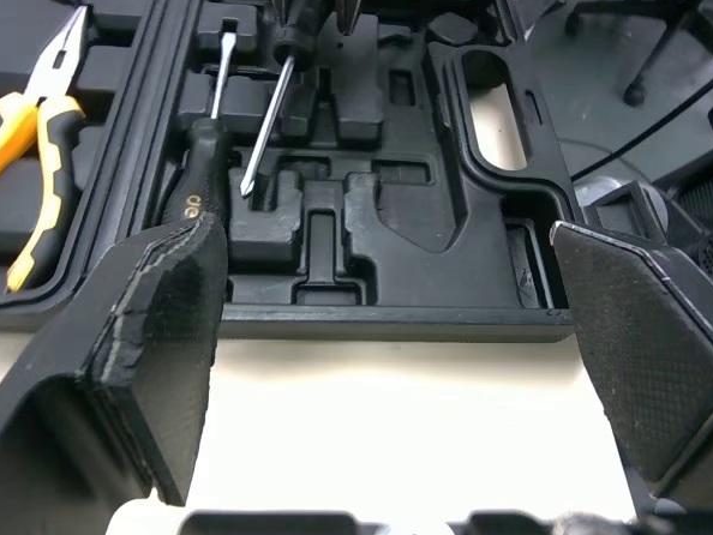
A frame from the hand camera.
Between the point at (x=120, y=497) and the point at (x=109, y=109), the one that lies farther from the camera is the point at (x=109, y=109).
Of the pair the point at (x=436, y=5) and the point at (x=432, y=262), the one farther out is the point at (x=436, y=5).
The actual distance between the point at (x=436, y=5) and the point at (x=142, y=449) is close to 29 centimetres.
